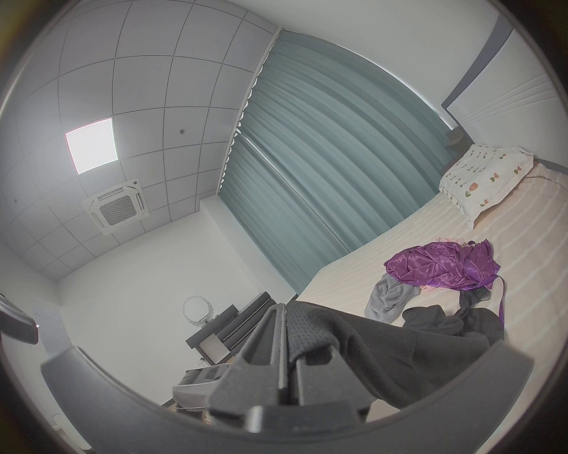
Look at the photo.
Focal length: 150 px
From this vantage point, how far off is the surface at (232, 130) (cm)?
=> 224.0 cm
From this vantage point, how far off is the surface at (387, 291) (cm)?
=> 47.5 cm
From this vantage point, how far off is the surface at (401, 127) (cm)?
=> 102.2 cm
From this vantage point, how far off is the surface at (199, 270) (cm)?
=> 273.4 cm
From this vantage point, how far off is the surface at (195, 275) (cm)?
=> 265.9 cm
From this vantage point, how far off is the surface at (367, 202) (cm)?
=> 152.6 cm
